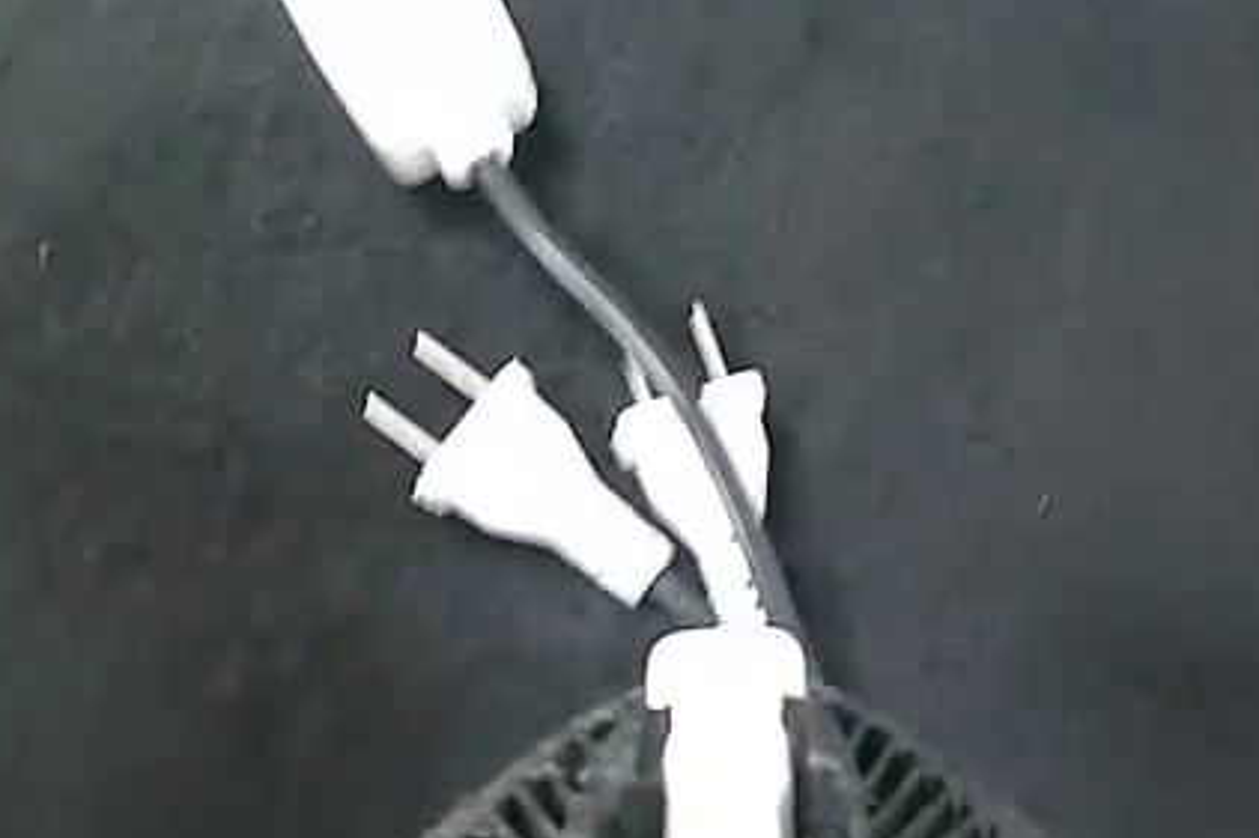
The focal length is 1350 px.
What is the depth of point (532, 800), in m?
0.113
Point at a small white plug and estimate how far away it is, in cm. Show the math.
Location: (514, 475)
Edges: (467, 518), (571, 433)
Size in pixels = √((571 − 467)² + (518 − 433)²) = 134 px
True size ≈ 2.1 cm
Distance = focal length × true size ÷ size in pixels = 1350 × 2.1 ÷ 134 = 21.2 cm
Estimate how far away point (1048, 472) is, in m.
0.221
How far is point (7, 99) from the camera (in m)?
0.231
